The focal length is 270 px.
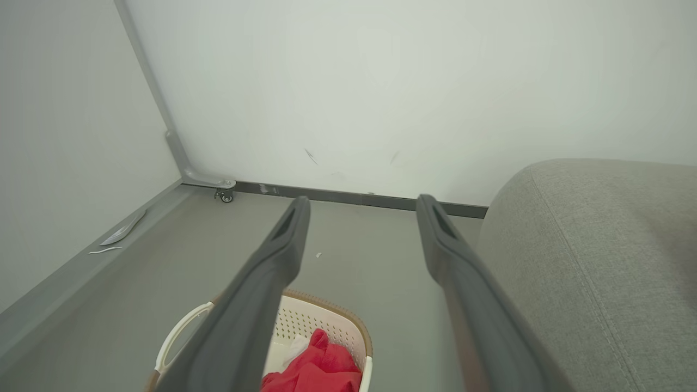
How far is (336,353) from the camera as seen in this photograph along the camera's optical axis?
46.2cm

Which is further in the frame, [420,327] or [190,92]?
[190,92]

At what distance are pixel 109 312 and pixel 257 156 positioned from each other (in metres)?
0.597

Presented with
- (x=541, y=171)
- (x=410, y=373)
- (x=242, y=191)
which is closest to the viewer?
(x=541, y=171)

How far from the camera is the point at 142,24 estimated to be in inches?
27.68

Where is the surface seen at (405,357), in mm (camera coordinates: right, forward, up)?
(113, 544, -292)

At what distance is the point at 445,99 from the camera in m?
0.648

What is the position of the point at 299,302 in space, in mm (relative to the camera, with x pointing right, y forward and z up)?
(-94, 475, -156)

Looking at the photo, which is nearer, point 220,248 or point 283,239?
point 283,239

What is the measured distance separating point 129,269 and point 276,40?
78.4 cm

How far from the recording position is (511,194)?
0.443 metres

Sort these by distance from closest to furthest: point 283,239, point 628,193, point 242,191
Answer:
1. point 283,239
2. point 628,193
3. point 242,191

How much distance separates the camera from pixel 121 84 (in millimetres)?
738

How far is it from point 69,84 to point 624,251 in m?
1.112

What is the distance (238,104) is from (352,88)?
0.354 metres

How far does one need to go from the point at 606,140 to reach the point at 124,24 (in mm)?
1319

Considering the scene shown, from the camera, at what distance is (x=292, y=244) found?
87mm

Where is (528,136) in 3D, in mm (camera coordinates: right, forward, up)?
(441, 651, 200)

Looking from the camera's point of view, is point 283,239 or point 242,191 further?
point 242,191

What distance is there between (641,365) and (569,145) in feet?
2.043

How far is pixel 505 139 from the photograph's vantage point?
670 millimetres

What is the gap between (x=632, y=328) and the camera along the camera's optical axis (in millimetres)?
211

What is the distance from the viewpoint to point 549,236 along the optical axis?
0.328 m
